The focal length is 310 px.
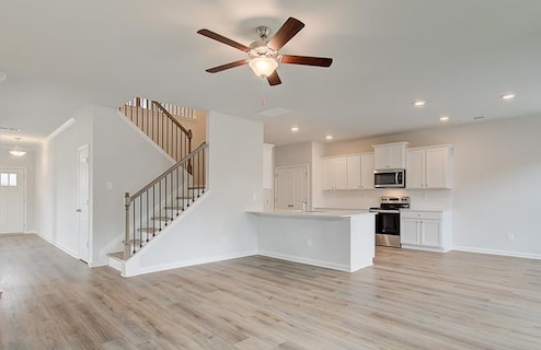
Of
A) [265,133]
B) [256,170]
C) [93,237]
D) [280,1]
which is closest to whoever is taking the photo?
[280,1]

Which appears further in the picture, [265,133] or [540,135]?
[265,133]

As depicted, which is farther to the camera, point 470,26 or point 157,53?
point 157,53

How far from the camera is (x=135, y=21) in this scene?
2893 millimetres

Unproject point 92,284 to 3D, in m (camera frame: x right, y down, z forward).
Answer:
(-2.47, 1.54, 4.32)

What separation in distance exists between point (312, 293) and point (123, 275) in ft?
9.65

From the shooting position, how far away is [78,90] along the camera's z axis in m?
4.78

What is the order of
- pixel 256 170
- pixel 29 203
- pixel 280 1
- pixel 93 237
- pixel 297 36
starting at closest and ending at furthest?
1. pixel 280 1
2. pixel 297 36
3. pixel 93 237
4. pixel 256 170
5. pixel 29 203

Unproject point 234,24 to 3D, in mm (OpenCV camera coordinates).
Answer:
(-315, -1356, 2924)

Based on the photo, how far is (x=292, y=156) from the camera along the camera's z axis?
9.47m

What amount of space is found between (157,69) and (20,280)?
370 cm

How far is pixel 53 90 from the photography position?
481 centimetres

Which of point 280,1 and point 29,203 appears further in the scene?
point 29,203

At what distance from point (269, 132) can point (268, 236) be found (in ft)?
9.05

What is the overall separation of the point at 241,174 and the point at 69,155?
3.79m

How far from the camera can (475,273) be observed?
4.63 meters

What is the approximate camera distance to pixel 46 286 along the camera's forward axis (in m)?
4.30

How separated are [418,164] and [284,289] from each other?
4852 millimetres

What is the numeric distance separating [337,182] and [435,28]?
5.92m

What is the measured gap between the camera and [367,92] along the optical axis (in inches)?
186

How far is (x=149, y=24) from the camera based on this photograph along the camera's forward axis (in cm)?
295

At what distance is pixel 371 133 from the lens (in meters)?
7.88

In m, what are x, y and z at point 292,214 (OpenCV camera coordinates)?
(0.43, 0.75, 5.68)
